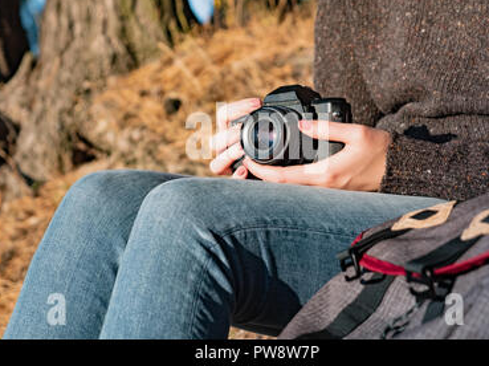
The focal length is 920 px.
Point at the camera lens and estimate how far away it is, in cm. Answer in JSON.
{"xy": [269, 134], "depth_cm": 108.7}
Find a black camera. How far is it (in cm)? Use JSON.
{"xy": [284, 130], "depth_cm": 108.2}
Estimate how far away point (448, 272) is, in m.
0.808
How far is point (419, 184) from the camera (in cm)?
104.7
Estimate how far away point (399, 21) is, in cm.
122.1
